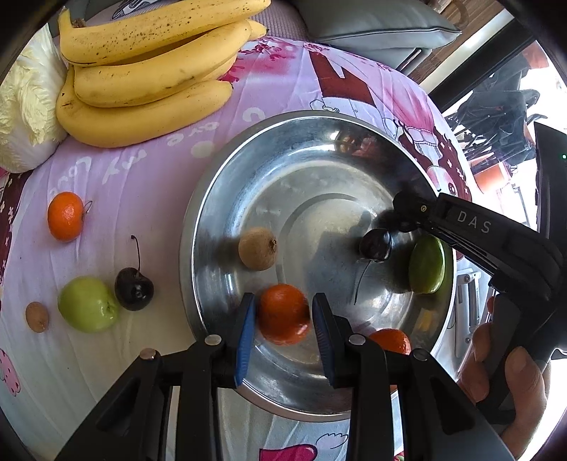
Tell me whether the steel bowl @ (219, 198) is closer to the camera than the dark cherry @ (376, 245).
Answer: Yep
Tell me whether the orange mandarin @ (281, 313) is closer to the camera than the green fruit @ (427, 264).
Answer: Yep
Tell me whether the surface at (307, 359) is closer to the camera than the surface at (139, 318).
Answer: Nope
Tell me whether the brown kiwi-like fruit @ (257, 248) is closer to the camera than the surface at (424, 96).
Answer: Yep
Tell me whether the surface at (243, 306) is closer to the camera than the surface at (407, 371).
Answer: Nope
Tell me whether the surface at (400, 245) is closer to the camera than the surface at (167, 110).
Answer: Nope
